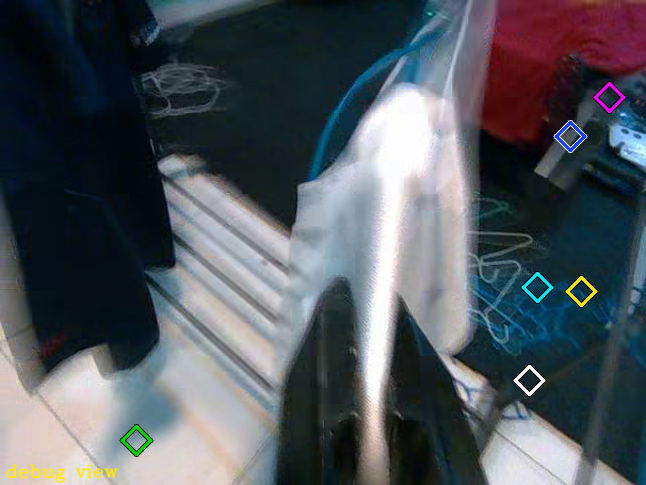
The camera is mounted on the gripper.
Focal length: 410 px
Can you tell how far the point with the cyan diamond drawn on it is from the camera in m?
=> 1.045
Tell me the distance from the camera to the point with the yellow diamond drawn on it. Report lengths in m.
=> 1.056
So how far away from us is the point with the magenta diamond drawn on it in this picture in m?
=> 1.023
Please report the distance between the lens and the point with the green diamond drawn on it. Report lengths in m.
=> 0.753
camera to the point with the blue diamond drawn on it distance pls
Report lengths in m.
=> 1.264
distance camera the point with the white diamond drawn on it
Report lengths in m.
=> 0.894
